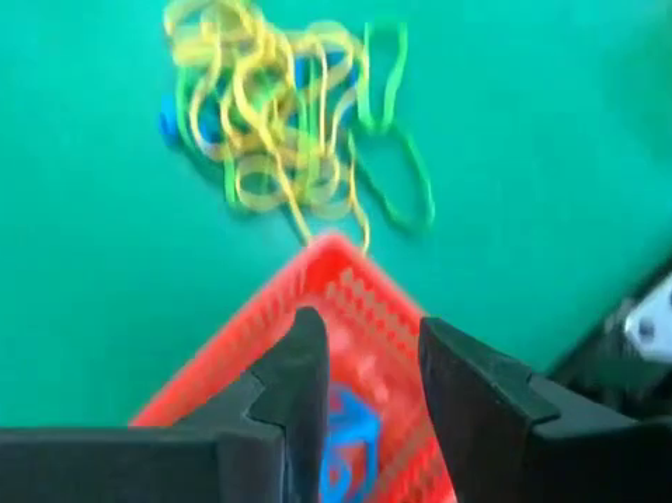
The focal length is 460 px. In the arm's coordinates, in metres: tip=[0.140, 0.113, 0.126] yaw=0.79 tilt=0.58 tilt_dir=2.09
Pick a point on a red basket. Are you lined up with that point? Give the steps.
Red basket: pixel (344, 303)
Spot straight below the gripper: (309, 339)
Offset right in the picture ≈ 0.015 m
Offset up in the picture ≈ 0.018 m
Picture right, in the arm's axes = (cos(yaw), sin(yaw)) = (cos(0.79), sin(0.79)) = (0.704, 0.710)
Picture up, in the arm's axes = (-sin(yaw), cos(yaw)) = (-0.710, 0.704)
Move = offset right × picture right + offset up × picture up = 0.015 × (0.704, 0.710) + 0.018 × (-0.710, 0.704) = (-0.002, 0.023) m
Goal = tip + move = (0.140, 0.113) + (-0.002, 0.023) = (0.138, 0.136) m
Length of the move = √((-0.002)² + 0.023²) = 0.023 m
Lined up (within 0.02 m)? 0.023 ≥ 0.02, so no
